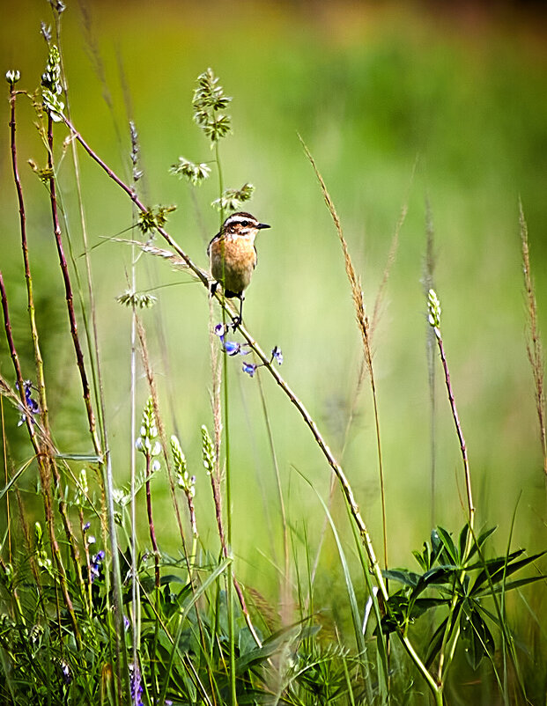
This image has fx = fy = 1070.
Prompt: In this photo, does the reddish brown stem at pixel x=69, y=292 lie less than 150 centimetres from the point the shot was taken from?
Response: yep

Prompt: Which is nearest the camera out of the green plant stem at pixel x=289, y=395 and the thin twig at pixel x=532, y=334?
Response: the green plant stem

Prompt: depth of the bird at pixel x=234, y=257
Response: 107.1 centimetres

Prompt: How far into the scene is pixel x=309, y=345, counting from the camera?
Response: 114.2 centimetres

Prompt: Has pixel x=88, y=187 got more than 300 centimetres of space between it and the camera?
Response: nope

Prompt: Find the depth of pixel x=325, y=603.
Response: 107.8 centimetres

